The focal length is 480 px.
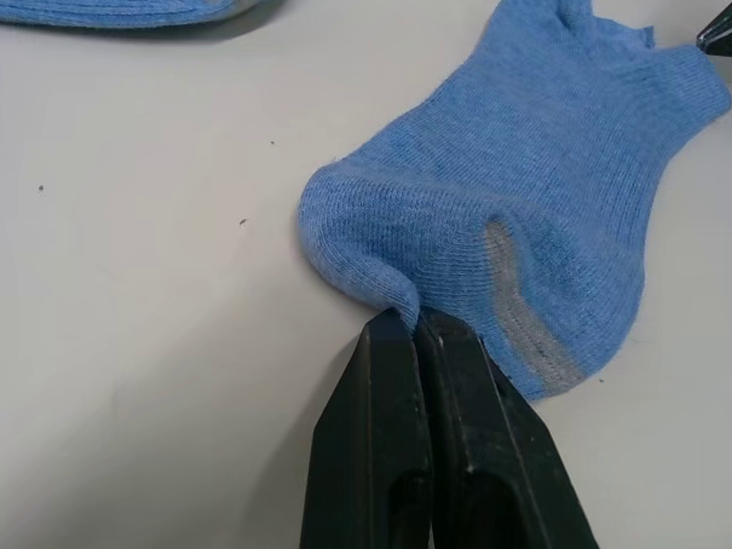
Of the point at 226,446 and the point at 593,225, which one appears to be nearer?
the point at 226,446

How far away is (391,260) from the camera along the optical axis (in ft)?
0.320

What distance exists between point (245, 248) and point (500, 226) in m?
0.054

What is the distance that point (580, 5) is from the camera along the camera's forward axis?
0.588 feet

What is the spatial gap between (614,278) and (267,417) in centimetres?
8.1

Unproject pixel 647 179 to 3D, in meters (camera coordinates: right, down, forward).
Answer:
(0.083, -0.028, 0.141)

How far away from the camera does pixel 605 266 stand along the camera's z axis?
10.9 cm

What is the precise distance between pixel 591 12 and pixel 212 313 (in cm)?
18.0

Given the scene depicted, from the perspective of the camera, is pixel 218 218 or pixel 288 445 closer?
pixel 288 445

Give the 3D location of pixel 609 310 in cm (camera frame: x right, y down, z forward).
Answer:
(5.3, 0.8, 10.3)

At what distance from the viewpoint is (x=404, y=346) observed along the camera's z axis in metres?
0.079

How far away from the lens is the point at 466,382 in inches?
2.68

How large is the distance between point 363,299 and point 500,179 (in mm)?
50

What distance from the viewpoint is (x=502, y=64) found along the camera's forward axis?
0.156 meters

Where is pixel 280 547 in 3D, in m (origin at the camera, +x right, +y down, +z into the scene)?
(-0.014, 0.044, 0.076)

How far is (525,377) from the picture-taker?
0.309 feet

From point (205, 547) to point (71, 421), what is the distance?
0.031 meters

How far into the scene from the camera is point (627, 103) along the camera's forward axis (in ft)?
0.524

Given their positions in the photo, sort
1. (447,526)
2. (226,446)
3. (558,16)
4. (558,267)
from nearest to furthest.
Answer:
(447,526) → (226,446) → (558,267) → (558,16)

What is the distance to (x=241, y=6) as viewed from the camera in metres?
0.148

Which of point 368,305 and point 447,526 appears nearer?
point 447,526

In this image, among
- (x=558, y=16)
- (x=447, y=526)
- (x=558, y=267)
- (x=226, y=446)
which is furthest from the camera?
(x=558, y=16)

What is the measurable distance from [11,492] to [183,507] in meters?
0.025
